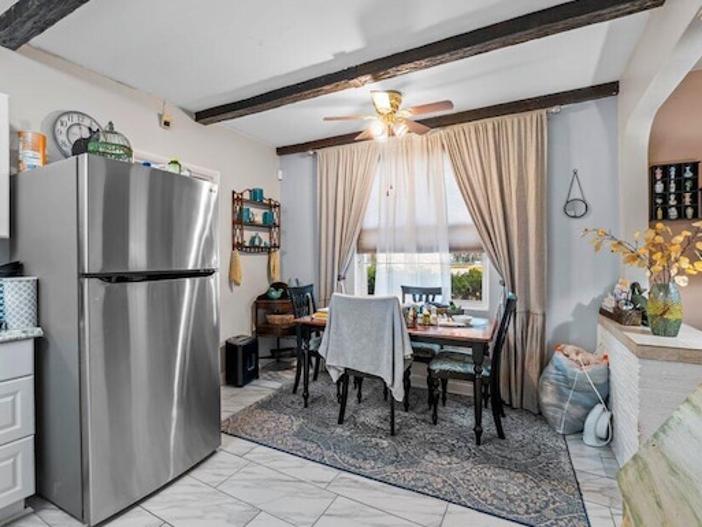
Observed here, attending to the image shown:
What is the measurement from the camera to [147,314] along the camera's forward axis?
1.87 meters

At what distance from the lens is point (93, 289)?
1659mm

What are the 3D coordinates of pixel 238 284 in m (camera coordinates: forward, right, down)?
(4.04, -1.22, 0.22)

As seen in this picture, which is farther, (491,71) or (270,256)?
(270,256)

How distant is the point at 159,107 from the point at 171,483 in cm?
285

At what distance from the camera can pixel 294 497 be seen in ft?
6.50

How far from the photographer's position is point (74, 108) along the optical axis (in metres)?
2.52

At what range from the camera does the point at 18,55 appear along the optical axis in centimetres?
221

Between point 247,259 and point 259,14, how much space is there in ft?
8.30

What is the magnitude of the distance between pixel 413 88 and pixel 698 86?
203 centimetres

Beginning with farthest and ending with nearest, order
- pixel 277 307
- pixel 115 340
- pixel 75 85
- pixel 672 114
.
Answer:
pixel 277 307 → pixel 672 114 → pixel 75 85 → pixel 115 340

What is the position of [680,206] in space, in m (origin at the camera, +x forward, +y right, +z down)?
(2.99, 2.36, -0.41)

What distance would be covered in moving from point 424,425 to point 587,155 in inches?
100

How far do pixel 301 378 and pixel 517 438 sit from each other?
77.9 inches

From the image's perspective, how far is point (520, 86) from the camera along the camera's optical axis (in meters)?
3.19

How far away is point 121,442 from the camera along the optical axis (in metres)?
1.76

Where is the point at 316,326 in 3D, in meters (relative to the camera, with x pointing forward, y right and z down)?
(3.13, -0.29, 0.52)

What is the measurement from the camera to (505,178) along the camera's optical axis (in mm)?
3482

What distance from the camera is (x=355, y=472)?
223 centimetres

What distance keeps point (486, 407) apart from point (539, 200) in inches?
69.9

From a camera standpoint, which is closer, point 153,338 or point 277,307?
point 153,338

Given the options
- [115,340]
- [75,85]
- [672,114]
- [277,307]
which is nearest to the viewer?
[115,340]
